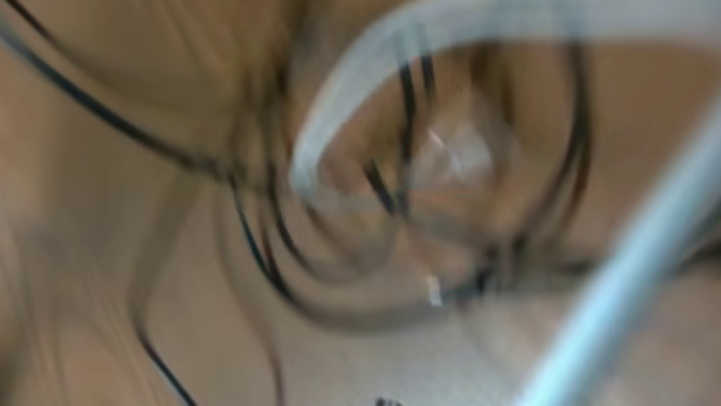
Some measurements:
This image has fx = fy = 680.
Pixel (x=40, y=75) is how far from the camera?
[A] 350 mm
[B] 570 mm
B
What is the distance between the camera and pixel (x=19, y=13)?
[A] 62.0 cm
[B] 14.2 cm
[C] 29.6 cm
A
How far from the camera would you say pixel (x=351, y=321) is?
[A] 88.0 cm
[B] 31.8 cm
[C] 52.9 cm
B
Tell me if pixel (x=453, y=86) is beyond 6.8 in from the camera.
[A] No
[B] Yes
B
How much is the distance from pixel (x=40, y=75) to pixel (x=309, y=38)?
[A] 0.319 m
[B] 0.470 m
A
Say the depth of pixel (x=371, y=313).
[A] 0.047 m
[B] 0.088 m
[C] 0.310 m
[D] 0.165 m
C
